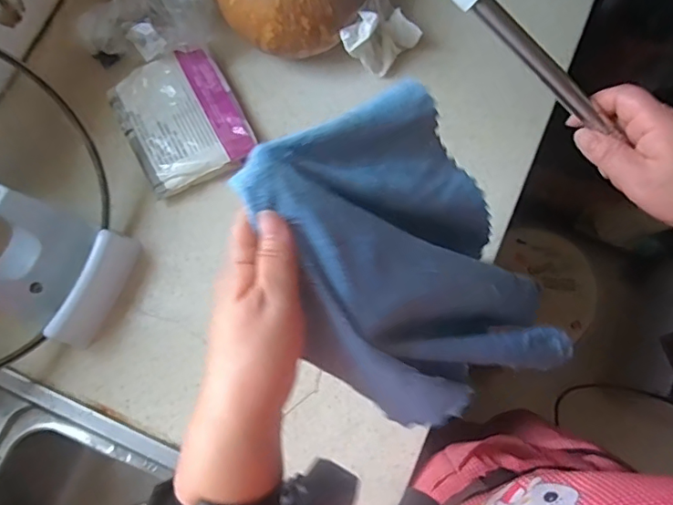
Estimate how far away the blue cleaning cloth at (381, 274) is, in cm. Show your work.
Endpoints: (313, 126), (459, 415)
True size ≈ 23.3 cm
Size in pixels = √((459 − 313)² + (415 − 126)²) = 324 px
Focal length ≈ 530 px
Distance from the camera = focal length × true size / size in pixels = 530 × 23.3 / 324 = 38.1 cm
